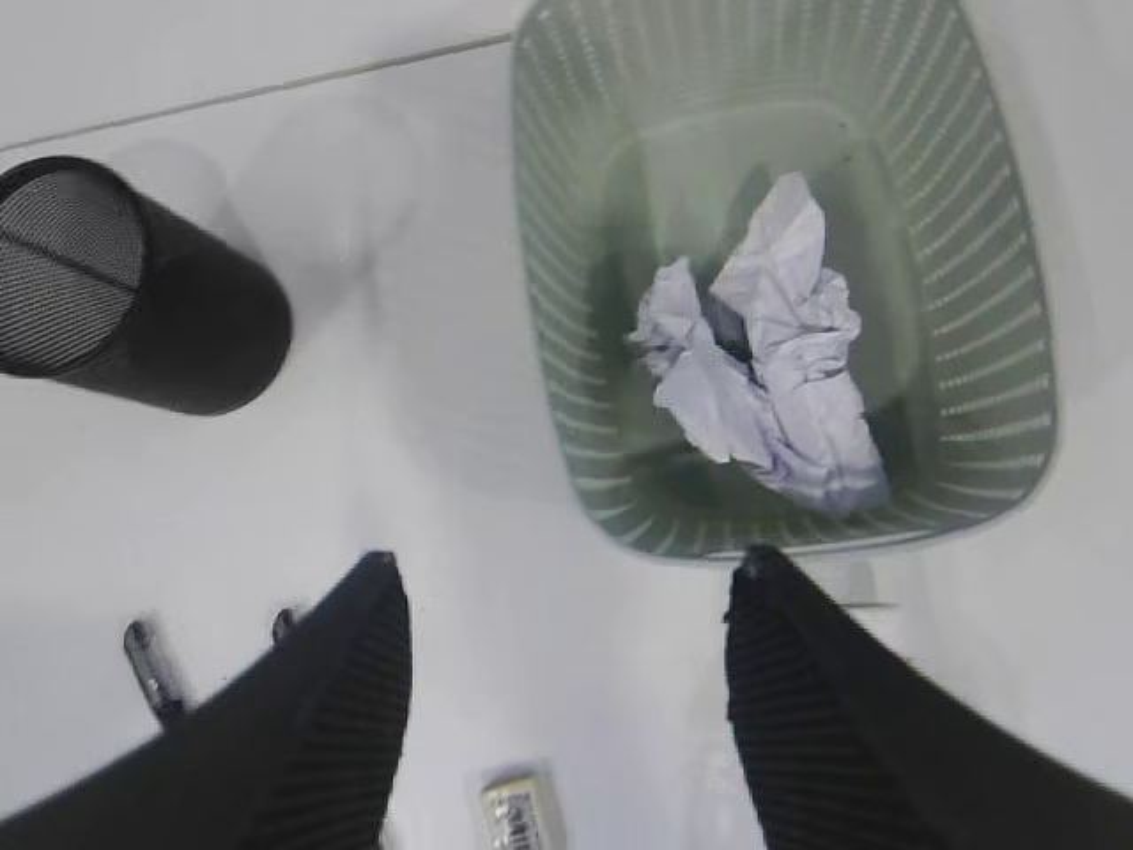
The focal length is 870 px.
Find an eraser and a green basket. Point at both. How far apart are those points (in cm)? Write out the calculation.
Eraser: at (523, 813), depth ≈ 33.5 cm
Green basket: at (576, 408), depth ≈ 30.5 cm
Difference in the image plane ≈ 15.7 cm
Depth difference = 33.5 - 30.5 = 3.0 cm
Straight-line distance = √(difference in the image plane² + depth difference²) = √(15.7² + 3.0²) = 16.0 cm
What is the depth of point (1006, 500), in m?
0.258
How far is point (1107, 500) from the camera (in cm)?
32.8
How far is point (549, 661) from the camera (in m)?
0.354
